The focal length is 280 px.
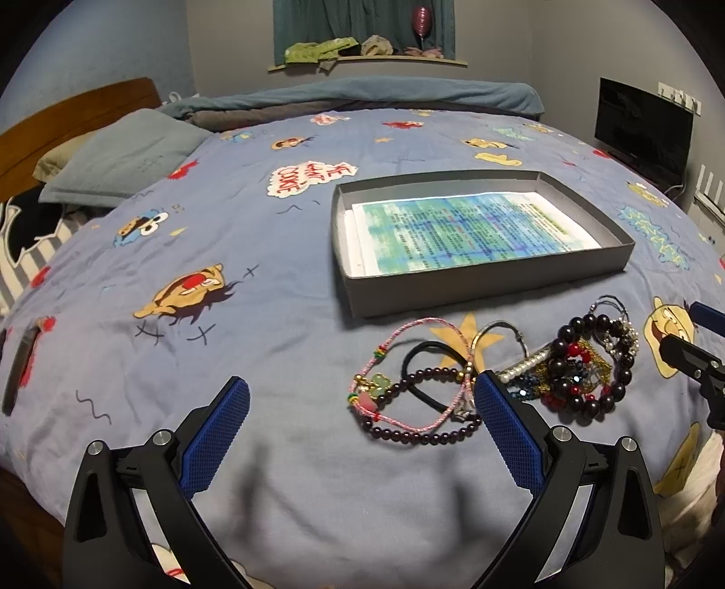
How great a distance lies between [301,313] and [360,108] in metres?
1.14

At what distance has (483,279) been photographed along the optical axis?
0.18m

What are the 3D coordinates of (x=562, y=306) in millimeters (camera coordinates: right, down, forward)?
(162, 5, 185)

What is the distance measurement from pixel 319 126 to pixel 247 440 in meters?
0.88

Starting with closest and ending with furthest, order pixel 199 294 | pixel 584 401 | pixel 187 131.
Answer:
pixel 584 401
pixel 199 294
pixel 187 131

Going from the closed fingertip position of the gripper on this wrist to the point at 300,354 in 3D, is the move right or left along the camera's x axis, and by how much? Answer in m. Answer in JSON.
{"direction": "left", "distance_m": 0.041}

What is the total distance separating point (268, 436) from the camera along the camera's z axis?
5.63 inches

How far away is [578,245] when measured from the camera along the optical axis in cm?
23.4

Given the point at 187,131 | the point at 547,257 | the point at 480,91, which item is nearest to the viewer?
the point at 547,257

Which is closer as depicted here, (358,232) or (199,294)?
(199,294)

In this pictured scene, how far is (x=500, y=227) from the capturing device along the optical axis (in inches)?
10.64

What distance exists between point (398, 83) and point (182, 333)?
1270mm

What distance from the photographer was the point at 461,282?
0.592ft

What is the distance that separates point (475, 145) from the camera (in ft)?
1.75

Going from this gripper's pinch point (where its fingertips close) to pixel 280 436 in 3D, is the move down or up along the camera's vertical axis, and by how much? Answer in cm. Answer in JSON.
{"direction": "down", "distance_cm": 4.4}

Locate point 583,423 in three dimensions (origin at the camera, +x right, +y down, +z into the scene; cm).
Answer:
(15.1, 8.5, 13.1)

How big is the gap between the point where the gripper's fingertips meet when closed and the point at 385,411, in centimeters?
4.2

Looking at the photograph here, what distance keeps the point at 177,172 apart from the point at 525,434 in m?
0.79

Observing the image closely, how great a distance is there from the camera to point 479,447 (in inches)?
5.40

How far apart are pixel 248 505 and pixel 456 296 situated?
191mm

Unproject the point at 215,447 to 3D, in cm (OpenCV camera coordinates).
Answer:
(-4.8, 4.8, 7.2)

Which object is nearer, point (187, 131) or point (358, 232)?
point (358, 232)

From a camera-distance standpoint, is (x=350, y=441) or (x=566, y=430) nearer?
(x=566, y=430)

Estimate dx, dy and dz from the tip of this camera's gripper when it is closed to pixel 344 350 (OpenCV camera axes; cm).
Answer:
(-1.2, -0.1, 5.2)

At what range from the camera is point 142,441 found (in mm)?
132

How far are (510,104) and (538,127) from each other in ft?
0.87

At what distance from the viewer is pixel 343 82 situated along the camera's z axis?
36.76 inches
